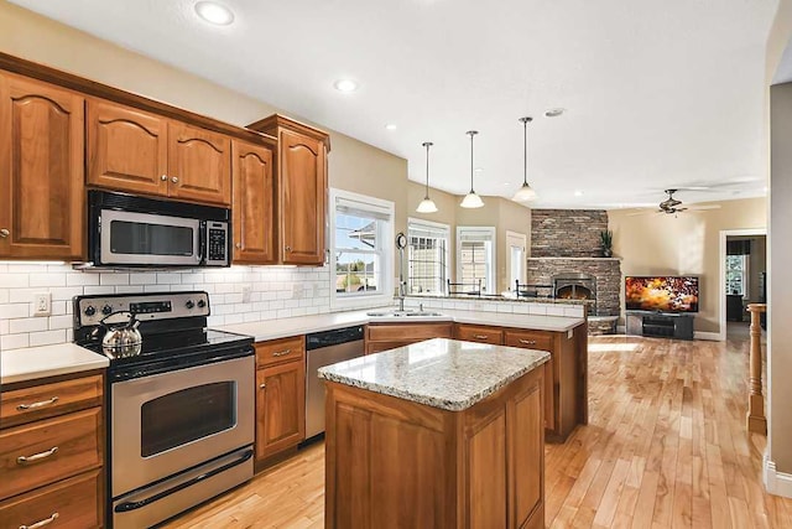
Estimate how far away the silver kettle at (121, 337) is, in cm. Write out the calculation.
Edges: (120, 310), (120, 358)
Real span ≈ 25.9 cm
Apparent span = 358 - 310 = 48 px
Focal length ≈ 410 px
Distance from the camera = focal length × real span / apparent span = 410 × 25.9 / 48 = 221.2 cm
